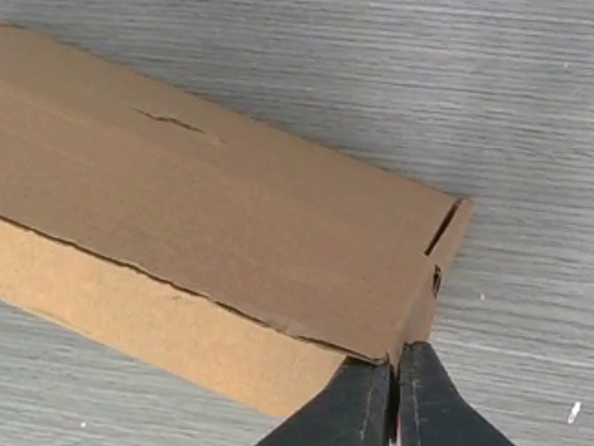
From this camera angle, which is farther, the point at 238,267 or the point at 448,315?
the point at 448,315

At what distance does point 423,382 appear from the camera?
110 millimetres

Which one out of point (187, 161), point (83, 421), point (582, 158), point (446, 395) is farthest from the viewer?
point (83, 421)

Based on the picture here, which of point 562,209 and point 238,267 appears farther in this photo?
point 562,209

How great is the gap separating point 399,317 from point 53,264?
0.07 m

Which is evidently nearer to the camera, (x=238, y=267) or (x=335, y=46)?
(x=238, y=267)

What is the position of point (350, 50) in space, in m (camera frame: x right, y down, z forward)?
(0.019, -0.059, 0.251)

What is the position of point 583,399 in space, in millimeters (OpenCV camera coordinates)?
(103, 63, 242)

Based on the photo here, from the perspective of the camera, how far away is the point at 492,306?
0.25 meters

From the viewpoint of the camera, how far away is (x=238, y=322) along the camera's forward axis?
12.9 cm

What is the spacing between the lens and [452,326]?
25.3 cm

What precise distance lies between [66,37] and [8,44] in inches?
1.61

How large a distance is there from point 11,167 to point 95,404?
0.16 m

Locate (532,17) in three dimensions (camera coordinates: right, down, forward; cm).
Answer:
(7.8, -6.9, 23.3)

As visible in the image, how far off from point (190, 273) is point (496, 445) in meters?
0.07

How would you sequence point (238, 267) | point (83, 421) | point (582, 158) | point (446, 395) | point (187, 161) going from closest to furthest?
point (446, 395)
point (238, 267)
point (187, 161)
point (582, 158)
point (83, 421)

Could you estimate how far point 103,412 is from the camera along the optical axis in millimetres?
295

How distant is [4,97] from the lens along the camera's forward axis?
183 millimetres

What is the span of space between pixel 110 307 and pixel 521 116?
0.515ft

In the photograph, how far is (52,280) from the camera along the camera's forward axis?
14.2cm

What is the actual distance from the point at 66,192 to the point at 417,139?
131mm

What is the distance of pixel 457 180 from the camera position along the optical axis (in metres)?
0.25

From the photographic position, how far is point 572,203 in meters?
0.24
